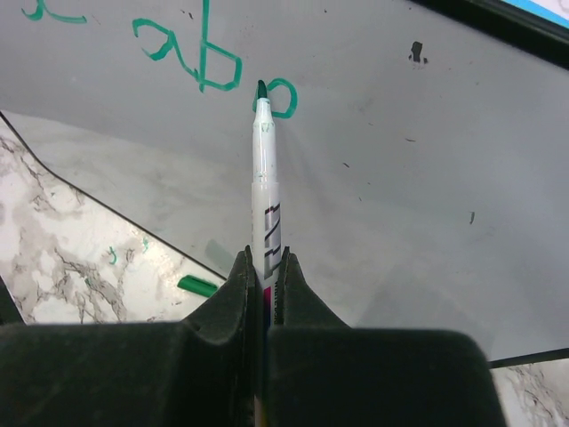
Between the spot at pixel (53,89) and the spot at pixel (264,279), which is nearer the lens?
the spot at pixel (264,279)
Between the spot at pixel (120,275) and the spot at pixel (545,100), which is nearer the lens?
the spot at pixel (545,100)
Between the spot at pixel (445,118) and the spot at pixel (15,155), which is nearer the lens?
the spot at pixel (445,118)
If I'm looking through this camera, how far away is the spot at pixel (263,63)?
11.7cm
What's the length of the vector from the spot at pixel (445,118) to the spot at pixel (264,279)?
7.2cm
